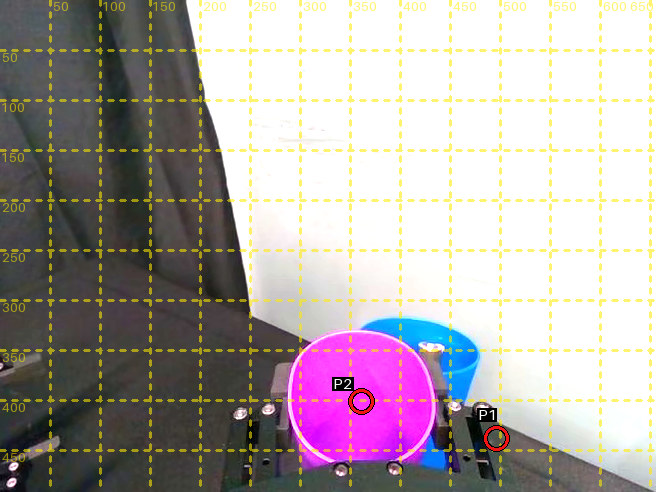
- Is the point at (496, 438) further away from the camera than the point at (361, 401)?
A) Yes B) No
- B
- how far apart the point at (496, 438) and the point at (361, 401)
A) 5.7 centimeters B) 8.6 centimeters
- A
